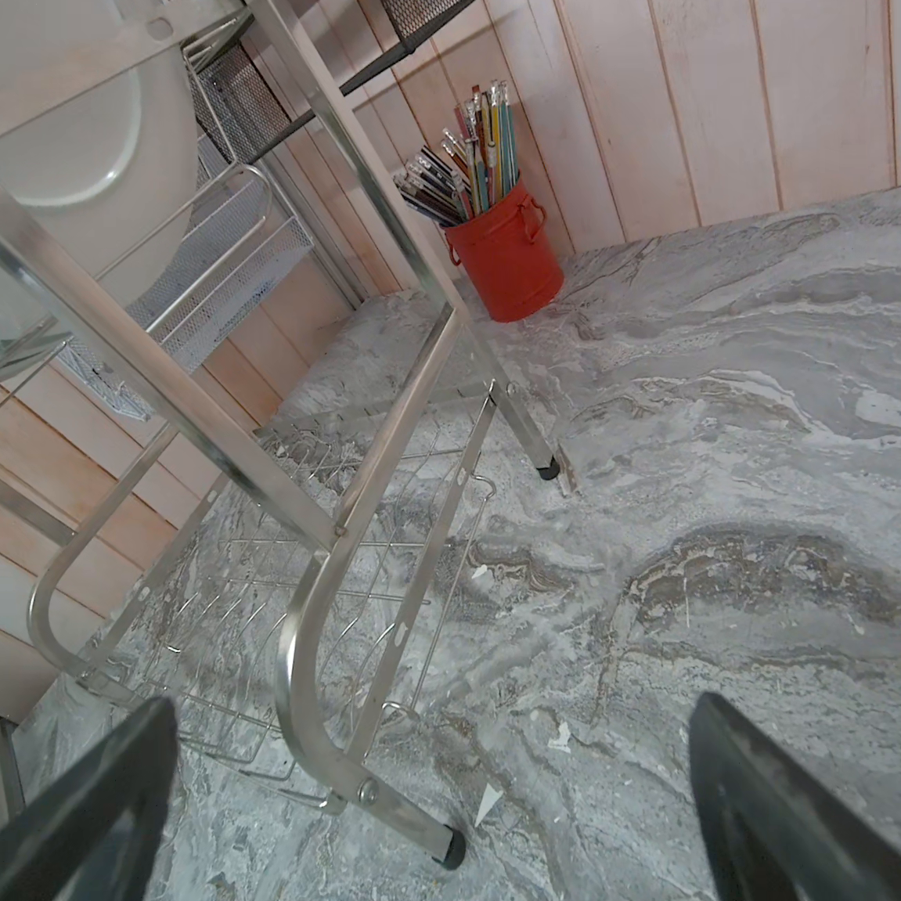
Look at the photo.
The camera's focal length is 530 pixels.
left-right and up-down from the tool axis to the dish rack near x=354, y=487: 0.03 meters left, 0.05 meters down
